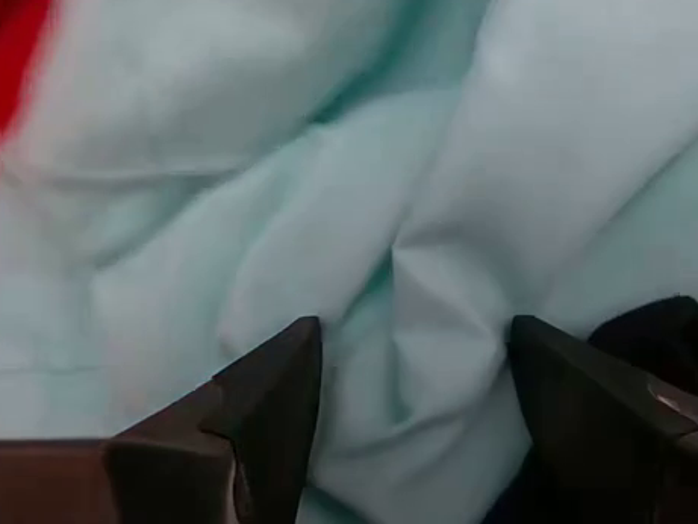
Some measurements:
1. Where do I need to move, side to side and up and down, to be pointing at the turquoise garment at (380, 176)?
0.7 centimetres to the left and 3.4 centimetres up
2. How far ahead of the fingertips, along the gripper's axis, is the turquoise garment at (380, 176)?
1.7 centimetres
